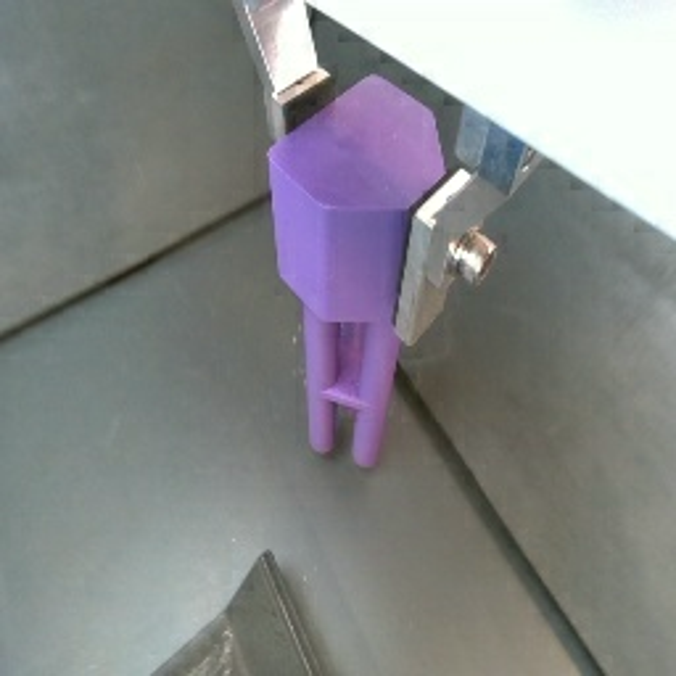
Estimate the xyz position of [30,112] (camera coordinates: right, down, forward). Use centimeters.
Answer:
(-20.4, -11.7, 27.8)

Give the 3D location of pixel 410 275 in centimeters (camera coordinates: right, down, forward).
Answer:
(2.5, -1.5, 12.9)

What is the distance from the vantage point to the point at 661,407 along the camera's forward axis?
0.650 feet

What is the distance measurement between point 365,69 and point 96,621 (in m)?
0.32

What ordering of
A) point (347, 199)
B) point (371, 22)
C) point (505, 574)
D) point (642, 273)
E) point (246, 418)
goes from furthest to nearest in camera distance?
1. point (246, 418)
2. point (505, 574)
3. point (642, 273)
4. point (347, 199)
5. point (371, 22)

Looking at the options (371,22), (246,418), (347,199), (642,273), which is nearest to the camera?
(371,22)

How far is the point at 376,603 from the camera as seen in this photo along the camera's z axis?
22.6 centimetres

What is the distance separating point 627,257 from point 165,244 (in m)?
0.31

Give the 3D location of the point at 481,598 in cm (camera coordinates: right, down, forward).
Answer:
(8.4, 10.7, 22.8)

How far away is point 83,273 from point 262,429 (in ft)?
0.54

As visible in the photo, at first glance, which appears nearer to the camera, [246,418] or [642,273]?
[642,273]

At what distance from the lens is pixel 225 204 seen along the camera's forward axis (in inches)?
13.38

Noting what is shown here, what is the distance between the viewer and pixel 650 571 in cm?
19.6

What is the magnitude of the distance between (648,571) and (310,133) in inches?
8.55

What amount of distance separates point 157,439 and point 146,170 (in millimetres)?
155

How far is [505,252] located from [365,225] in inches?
6.00

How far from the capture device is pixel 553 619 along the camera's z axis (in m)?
0.22

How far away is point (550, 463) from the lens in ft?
0.73

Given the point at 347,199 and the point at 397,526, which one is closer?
the point at 347,199

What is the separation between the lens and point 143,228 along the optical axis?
0.32m

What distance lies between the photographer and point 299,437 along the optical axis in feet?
0.88

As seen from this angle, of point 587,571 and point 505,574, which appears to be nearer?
point 587,571

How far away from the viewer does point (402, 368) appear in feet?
0.90
